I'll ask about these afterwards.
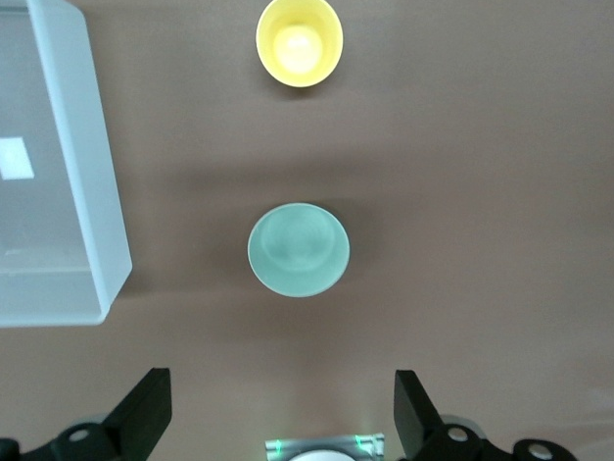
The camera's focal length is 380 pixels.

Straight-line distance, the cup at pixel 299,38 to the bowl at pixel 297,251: 25.2 cm.
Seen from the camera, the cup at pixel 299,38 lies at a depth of 40.9 cm.
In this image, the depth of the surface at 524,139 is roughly 46.0 cm.
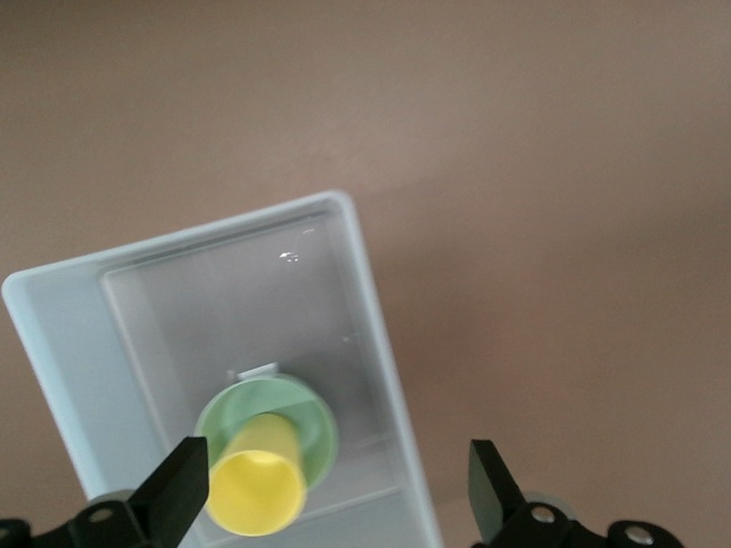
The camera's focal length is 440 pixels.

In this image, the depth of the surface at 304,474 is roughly 40.0 cm.
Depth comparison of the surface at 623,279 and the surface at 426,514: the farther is the surface at 623,279.
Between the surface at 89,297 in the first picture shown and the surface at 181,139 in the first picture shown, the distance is 22.1 cm.
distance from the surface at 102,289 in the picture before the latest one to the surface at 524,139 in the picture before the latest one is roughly 51.6 cm
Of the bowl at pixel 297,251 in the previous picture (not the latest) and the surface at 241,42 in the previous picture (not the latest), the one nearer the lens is the surface at 241,42 in the previous picture (not the latest).
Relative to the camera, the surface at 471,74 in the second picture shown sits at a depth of 39.9 cm.
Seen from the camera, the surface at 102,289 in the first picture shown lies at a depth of 40.0 cm.
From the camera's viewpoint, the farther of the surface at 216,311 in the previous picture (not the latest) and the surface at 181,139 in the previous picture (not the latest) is the surface at 216,311 in the previous picture (not the latest).
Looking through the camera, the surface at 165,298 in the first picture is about 52.3 cm away.
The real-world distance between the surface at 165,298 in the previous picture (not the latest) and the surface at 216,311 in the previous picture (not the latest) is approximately 7.2 cm.
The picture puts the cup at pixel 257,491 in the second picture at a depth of 38.0 cm.
